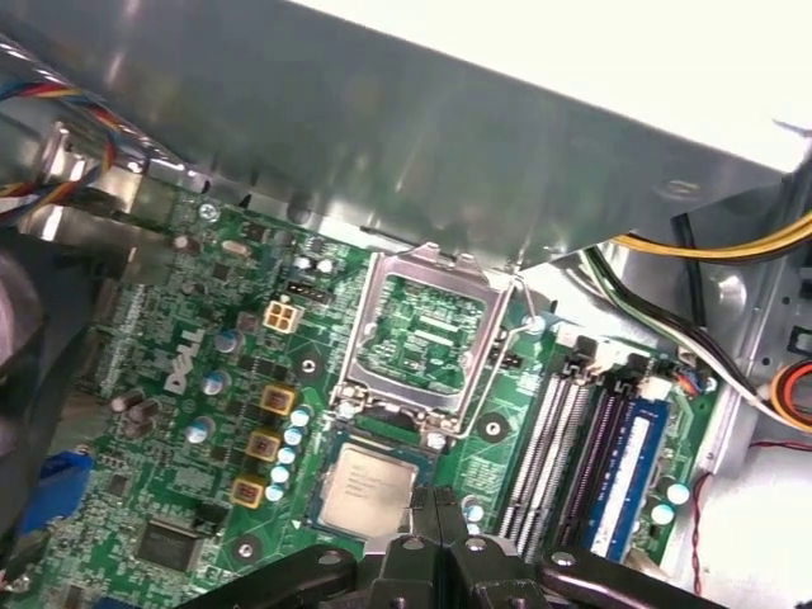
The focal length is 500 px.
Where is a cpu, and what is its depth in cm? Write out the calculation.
Position in the image: (367, 490)
Endpoints: (354, 534), (381, 454)
Size in the image = √((381 - 354)² + (534 - 454)²) = 84 px
Physical size ≈ 3.3 cm
Depth = focal length × physical size / size in the image = 500 × 3.3 / 84 = 19.6 cm
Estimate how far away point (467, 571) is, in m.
0.10
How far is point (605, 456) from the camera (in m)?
0.19
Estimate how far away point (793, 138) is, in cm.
5.4
